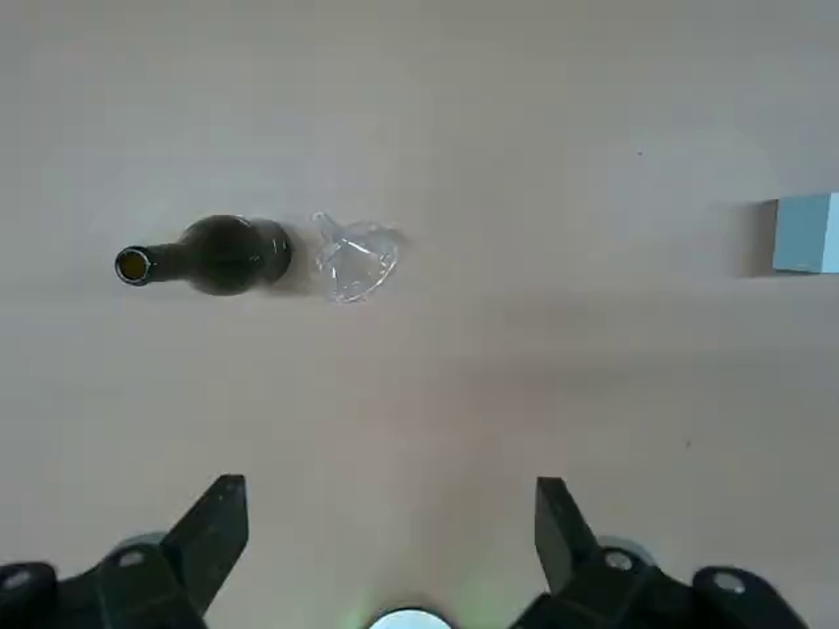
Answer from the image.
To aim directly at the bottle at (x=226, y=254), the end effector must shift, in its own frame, up.
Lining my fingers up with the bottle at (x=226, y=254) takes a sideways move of 18.8 cm to the left.
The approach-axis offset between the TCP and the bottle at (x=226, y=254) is 34.6 cm.
